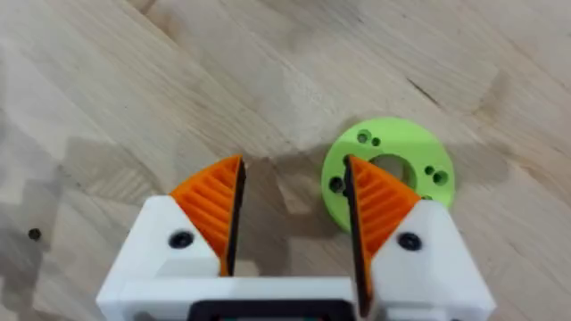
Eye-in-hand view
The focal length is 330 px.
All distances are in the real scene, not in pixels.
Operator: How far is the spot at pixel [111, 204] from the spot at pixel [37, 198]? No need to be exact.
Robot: 7 centimeters
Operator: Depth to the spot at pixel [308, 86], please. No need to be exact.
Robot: 25 centimeters
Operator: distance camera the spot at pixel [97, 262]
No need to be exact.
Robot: 26 centimeters
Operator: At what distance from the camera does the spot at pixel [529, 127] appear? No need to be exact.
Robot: 23 centimeters
